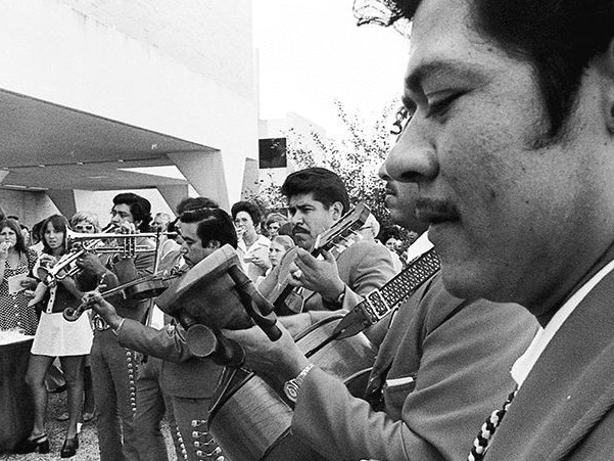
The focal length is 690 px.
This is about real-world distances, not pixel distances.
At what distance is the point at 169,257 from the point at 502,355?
355 centimetres

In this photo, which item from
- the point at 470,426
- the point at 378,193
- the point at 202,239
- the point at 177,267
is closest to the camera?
the point at 470,426

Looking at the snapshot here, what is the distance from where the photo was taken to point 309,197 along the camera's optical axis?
4299 millimetres

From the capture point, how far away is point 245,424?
209 centimetres

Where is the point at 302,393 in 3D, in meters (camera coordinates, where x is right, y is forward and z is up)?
(-0.01, 1.70, -0.41)

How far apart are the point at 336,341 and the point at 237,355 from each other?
540mm

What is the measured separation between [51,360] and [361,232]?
3.23 m

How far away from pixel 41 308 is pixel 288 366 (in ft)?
15.1

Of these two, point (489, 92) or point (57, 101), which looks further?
point (57, 101)

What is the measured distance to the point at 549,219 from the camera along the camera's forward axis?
67cm

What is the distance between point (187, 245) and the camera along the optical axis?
3.86 m

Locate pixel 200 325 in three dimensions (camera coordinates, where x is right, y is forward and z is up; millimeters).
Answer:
(-275, 1774, -246)

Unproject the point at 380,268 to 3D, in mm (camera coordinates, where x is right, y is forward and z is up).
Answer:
(416, 3863, -214)

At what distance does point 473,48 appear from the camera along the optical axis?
704 mm

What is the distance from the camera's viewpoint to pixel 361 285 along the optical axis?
3819 mm

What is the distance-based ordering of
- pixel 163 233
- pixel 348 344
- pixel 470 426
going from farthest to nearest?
1. pixel 163 233
2. pixel 348 344
3. pixel 470 426

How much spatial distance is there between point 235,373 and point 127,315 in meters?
2.65

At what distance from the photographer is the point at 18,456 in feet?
19.1

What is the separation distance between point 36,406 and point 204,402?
2.91m

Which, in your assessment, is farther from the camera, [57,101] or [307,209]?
[57,101]

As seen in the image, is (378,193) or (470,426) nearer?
(470,426)

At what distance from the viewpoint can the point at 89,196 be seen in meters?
31.1

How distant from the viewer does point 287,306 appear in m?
3.85
